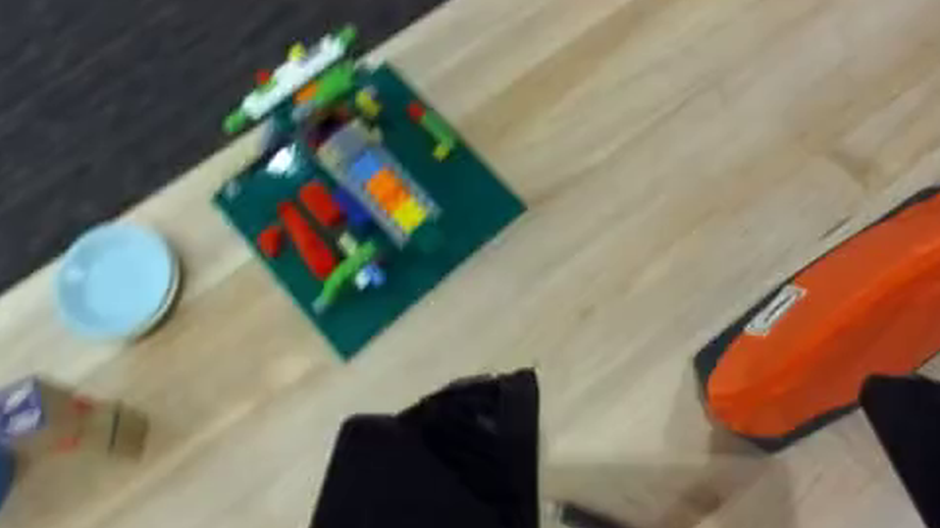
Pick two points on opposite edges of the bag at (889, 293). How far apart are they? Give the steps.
Actual size ≈ 8.3 cm
Endpoints: (850, 235), (931, 356)
Apparent size = √((931 − 850)² + (356 − 235)²) = 146 px
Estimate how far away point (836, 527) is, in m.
0.428
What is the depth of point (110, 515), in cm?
45.3
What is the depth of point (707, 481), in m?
0.439
